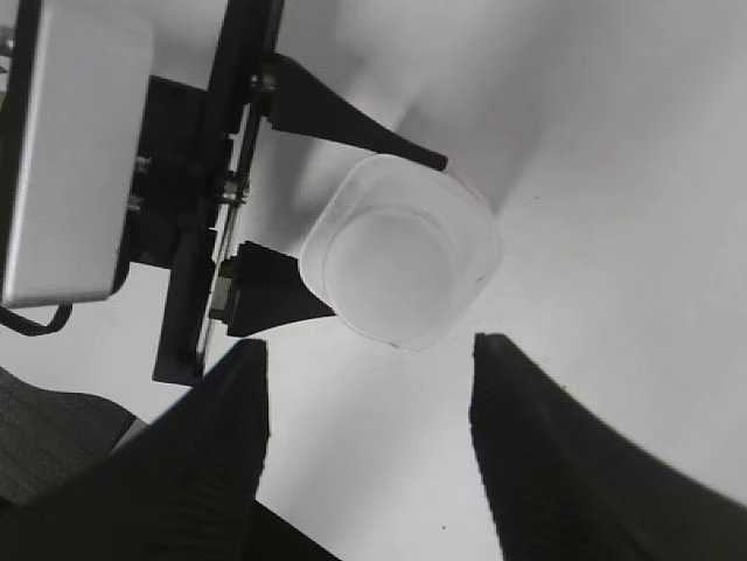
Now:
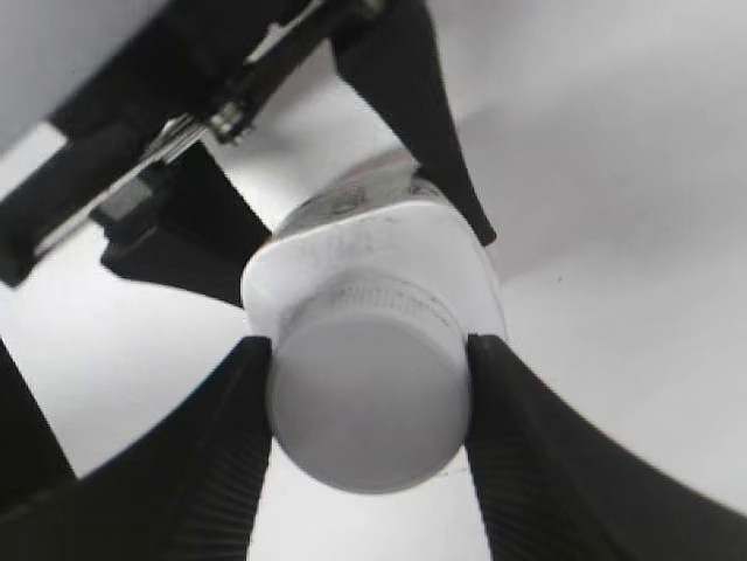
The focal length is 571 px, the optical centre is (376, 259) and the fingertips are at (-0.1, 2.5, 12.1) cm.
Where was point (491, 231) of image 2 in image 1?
[441, 157]
